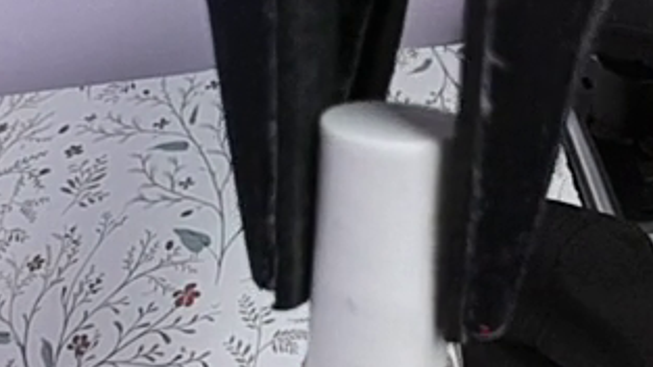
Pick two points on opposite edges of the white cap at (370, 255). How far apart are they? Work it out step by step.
Physical size ≈ 1.3 cm
Edges: (315, 252), (440, 260)
Apparent size = √((440 - 315)² + (260 - 252)²) = 125 px
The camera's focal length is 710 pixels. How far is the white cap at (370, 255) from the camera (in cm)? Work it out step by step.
Distance from the camera = focal length × physical size / apparent size = 710 × 1.3 / 125 = 7.4 cm
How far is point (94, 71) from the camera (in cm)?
69.7
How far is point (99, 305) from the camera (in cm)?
42.3
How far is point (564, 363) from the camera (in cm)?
33.4
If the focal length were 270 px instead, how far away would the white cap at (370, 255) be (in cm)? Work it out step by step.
Distance from the camera = focal length × physical size / apparent size = 270 × 1.3 / 125 = 2.8 cm
